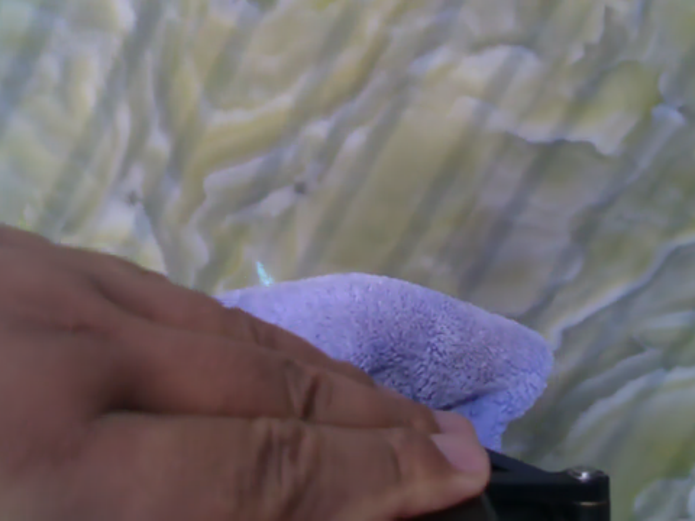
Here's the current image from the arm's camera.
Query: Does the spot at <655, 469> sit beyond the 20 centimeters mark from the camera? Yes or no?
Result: Yes
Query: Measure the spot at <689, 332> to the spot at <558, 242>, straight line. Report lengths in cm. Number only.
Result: 9.2
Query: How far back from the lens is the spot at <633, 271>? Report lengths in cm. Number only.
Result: 34.3
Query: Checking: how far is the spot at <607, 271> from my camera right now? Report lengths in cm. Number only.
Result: 34.3
